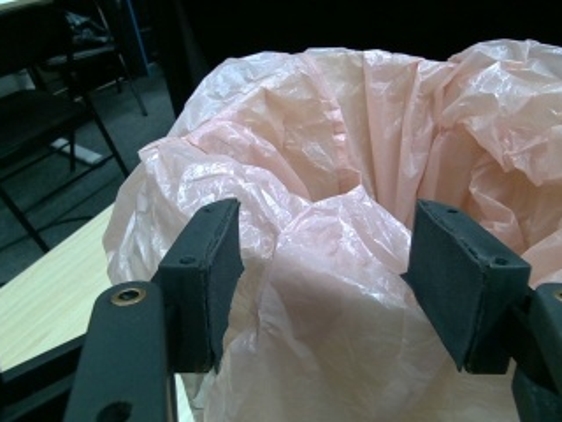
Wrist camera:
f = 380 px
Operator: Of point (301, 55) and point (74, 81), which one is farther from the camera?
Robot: point (74, 81)
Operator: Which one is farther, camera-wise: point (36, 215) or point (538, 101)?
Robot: point (36, 215)
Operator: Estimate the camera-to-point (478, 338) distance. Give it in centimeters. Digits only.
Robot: 7.2
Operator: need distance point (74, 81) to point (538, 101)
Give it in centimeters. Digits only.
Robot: 162.3
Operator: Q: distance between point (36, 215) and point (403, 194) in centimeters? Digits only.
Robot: 178.3
